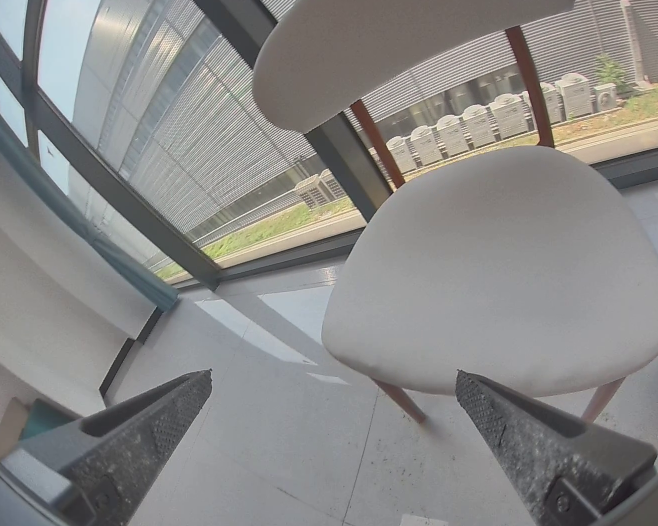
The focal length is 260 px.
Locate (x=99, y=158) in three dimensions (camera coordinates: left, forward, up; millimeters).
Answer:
(1487, 1245, 659)

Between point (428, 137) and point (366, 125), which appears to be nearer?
point (366, 125)

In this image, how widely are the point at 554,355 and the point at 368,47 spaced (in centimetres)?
42.9

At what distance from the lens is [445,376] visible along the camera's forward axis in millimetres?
217

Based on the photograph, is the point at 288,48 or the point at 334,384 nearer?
the point at 288,48

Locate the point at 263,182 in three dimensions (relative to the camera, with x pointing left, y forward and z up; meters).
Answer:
(0.292, 1.111, 0.360)

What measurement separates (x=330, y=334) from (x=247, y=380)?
0.868m

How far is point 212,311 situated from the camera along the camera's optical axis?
1.645 metres

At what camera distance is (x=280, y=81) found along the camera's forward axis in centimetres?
34.0

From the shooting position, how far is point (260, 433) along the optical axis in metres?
0.807

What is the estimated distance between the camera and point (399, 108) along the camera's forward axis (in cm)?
71.5

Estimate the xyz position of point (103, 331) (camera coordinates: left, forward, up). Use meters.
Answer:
(2.196, 1.999, -0.699)

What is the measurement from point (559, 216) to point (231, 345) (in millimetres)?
1371

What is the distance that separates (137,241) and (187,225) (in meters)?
0.958

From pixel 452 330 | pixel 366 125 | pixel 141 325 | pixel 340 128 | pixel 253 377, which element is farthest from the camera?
pixel 141 325

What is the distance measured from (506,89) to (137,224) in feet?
6.606

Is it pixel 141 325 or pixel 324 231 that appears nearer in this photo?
pixel 324 231

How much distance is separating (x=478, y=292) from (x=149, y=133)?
149.6 cm

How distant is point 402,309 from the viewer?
29.0cm

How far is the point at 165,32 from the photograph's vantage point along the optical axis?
0.638 meters

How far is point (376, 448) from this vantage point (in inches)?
22.87

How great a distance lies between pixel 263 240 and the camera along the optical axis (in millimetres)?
1440

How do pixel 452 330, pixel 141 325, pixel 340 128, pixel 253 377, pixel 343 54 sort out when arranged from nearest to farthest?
pixel 452 330 < pixel 343 54 < pixel 340 128 < pixel 253 377 < pixel 141 325
